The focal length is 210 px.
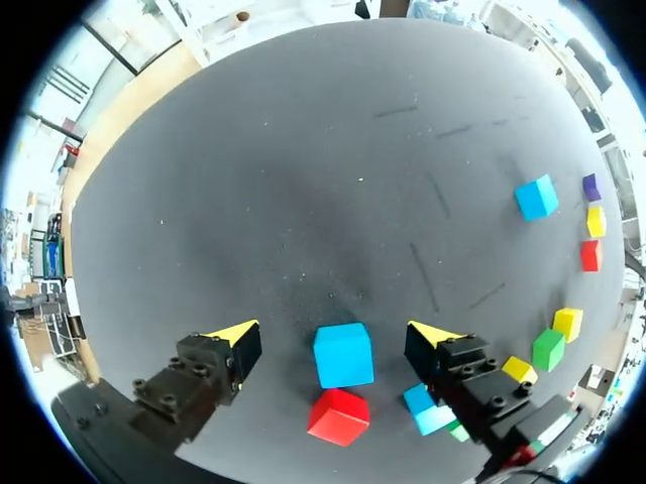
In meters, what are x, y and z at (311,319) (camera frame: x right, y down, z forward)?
(-0.014, 0.047, 0.132)

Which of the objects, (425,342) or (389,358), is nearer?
(425,342)

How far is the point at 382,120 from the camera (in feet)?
0.462

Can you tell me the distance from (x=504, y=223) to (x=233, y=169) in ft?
0.721

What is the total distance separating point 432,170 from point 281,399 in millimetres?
206

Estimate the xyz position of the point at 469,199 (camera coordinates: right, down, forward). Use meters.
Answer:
(0.104, -0.036, 0.135)

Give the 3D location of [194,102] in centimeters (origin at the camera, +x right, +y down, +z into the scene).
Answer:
(-14.6, -15.3, 14.9)

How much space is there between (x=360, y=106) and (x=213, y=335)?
0.182m

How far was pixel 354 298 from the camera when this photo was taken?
0.433 feet

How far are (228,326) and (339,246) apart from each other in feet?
0.322

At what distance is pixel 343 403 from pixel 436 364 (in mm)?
76

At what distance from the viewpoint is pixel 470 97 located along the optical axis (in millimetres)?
142

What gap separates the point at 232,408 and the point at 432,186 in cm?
24.0

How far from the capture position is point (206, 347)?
64 millimetres

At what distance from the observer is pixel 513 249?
0.427 ft

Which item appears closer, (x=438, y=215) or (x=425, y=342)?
(x=425, y=342)

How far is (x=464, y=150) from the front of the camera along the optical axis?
0.137m

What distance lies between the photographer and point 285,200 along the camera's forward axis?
0.454 feet

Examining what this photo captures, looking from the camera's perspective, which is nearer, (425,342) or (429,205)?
(425,342)

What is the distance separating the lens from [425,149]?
13.8 cm

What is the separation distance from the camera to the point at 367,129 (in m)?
0.140
